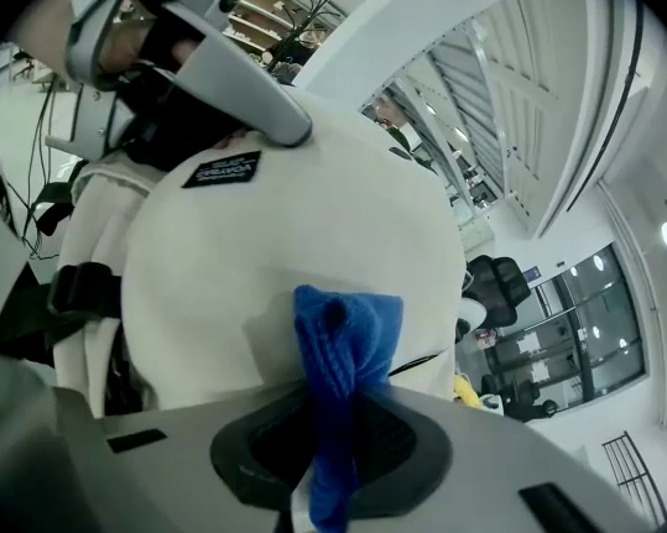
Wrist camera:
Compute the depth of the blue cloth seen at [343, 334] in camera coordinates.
Around 9 cm.
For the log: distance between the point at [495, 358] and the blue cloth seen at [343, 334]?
Around 600 cm.
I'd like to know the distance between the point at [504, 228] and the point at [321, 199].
Around 581 cm.
